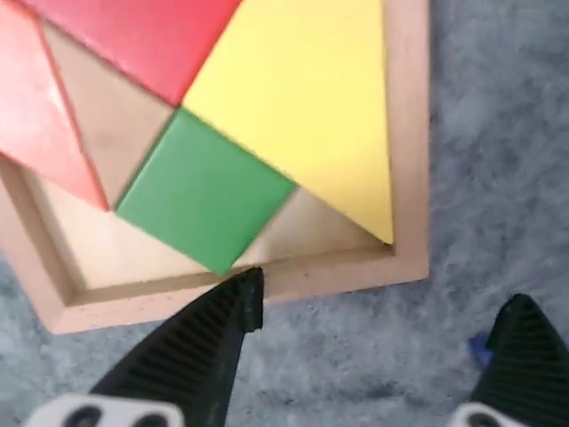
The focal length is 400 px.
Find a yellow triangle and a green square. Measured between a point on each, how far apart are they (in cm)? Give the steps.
Yellow triangle: at (289, 84), depth ≈ 10.2 cm
Green square: at (204, 196), depth ≈ 11.3 cm
Offset in the image plane ≈ 3.7 cm
Depth offset = 11.3 − 10.2 = 1.1 cm
Distance = √(offset in the image plane² + depth offset²) = √(3.7² + 1.1²) = 3.9 cm
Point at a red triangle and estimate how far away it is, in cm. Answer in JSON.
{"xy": [38, 132], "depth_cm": 10.4}
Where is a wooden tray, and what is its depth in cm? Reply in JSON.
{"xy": [92, 271], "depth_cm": 12.6}
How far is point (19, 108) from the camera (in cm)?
10.1
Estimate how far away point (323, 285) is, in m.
0.126
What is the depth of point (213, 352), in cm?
9.1
